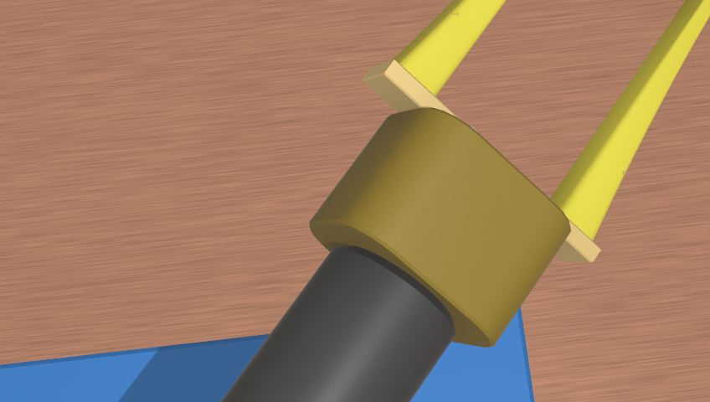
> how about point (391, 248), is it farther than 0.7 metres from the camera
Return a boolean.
false
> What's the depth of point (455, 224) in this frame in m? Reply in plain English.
Roughly 0.357 metres from the viewpoint.
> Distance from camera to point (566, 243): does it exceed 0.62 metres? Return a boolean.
false
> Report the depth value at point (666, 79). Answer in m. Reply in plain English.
Looks like 0.409 metres.
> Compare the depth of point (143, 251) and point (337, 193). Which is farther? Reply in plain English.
Point (143, 251).
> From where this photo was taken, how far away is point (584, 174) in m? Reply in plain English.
Looks like 0.397 metres.
